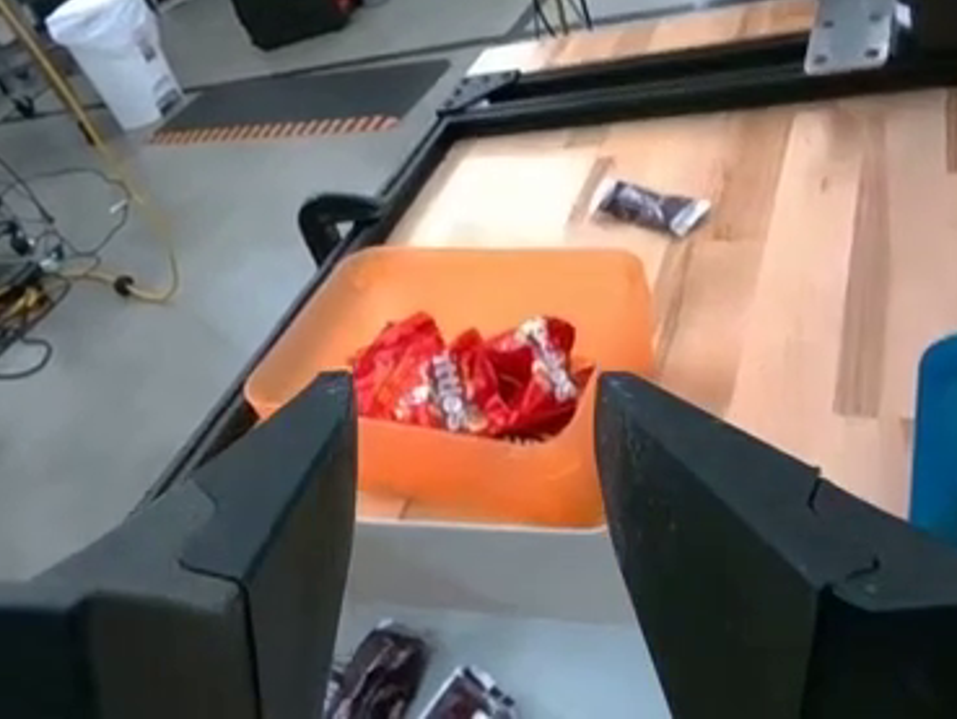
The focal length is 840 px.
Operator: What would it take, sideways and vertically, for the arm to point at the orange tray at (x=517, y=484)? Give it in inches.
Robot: right 1 inch; down 6 inches
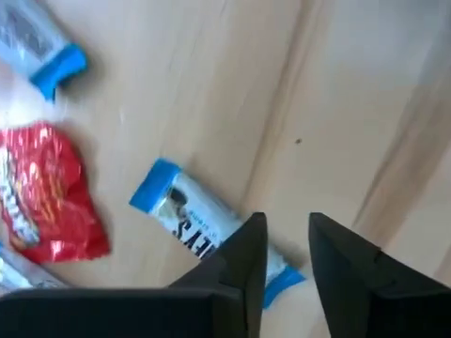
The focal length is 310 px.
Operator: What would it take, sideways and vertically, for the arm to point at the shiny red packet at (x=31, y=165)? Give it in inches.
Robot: left 5 inches; up 0 inches
